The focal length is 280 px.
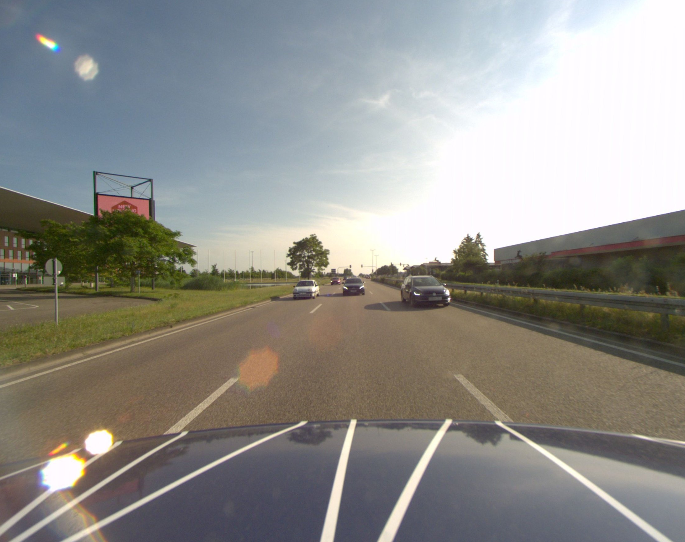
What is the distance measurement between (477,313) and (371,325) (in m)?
4.65

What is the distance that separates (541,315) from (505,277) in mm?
50444

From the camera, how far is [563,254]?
45.0 metres

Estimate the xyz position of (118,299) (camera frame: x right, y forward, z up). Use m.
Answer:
(-20.97, 27.34, -2.68)

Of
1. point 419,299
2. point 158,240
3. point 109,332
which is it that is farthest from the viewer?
point 158,240

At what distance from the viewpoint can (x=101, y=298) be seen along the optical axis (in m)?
27.9

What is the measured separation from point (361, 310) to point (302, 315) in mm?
2798

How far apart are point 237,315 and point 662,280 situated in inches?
1429

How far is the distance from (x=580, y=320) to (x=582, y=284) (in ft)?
119

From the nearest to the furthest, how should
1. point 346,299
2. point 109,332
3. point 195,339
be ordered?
1. point 195,339
2. point 109,332
3. point 346,299

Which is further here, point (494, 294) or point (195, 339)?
point (494, 294)

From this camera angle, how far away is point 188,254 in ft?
112

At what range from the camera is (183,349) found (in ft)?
23.4

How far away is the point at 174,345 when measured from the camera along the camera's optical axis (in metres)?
7.64

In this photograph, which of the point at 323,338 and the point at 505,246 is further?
the point at 505,246

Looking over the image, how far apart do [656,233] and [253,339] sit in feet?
166

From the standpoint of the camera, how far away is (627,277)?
91.3 ft

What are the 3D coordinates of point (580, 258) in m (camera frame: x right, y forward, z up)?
(40.95, 46.70, 2.10)

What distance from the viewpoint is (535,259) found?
157ft

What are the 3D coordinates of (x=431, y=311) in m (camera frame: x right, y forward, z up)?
(3.94, 12.20, -1.77)

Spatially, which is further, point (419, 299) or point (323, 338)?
point (419, 299)

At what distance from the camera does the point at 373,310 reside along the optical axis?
13353mm

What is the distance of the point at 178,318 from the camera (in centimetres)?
1268
